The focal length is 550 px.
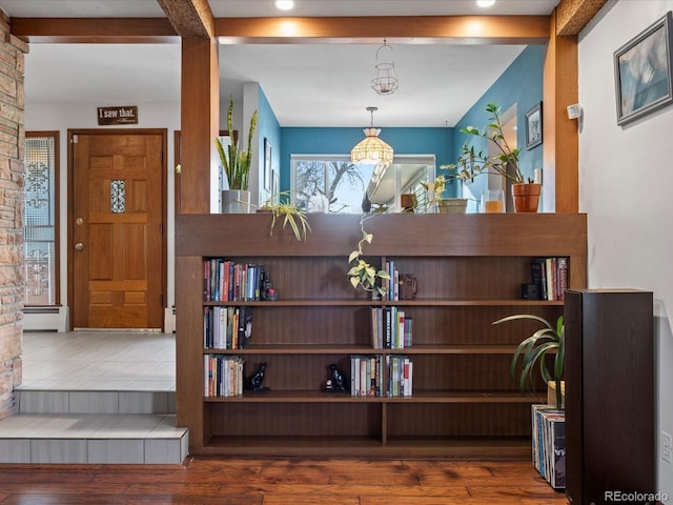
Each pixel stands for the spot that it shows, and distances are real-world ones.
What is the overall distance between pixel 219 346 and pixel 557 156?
2.22m

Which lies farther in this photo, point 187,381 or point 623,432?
point 187,381

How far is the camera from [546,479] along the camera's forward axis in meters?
2.78

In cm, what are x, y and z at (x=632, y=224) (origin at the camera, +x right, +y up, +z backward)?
(139, 13, -260)

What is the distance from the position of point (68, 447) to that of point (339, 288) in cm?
169

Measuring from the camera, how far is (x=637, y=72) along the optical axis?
250 centimetres

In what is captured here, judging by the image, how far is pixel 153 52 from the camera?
4293 millimetres

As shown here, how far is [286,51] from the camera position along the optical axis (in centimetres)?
445

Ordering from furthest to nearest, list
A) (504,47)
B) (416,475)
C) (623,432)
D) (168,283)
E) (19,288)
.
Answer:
(168,283) > (504,47) > (19,288) > (416,475) > (623,432)

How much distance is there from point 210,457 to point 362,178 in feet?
17.5

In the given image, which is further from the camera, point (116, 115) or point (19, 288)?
point (116, 115)

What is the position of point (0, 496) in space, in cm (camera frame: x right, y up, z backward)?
(-156, -113, -257)

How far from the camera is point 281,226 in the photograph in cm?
305

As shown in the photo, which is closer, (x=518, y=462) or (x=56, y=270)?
(x=518, y=462)

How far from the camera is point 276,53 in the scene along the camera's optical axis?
448cm

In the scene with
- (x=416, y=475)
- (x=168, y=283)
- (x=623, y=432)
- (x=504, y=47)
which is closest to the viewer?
(x=623, y=432)

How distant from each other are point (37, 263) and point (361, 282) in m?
4.16

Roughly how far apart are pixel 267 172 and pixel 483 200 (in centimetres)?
311

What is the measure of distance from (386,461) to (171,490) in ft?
3.73

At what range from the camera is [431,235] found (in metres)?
3.06

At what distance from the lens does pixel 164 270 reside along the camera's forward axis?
18.3 feet

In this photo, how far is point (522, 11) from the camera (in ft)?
10.5

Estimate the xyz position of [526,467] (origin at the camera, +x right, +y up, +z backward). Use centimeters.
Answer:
(102, -115, -296)
